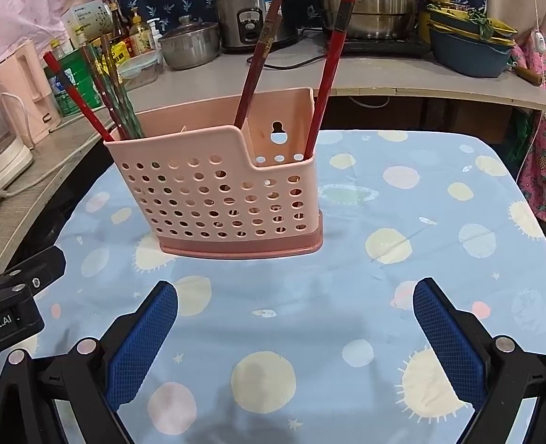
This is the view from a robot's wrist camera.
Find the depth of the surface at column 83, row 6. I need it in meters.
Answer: 0.691m
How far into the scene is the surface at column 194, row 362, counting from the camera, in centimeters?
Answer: 22.6cm
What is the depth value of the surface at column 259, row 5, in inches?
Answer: 24.7in
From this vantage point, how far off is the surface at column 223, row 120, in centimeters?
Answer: 25.8cm
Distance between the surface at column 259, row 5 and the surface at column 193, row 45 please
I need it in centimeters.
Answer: 21.4cm
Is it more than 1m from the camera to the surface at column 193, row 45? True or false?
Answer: false
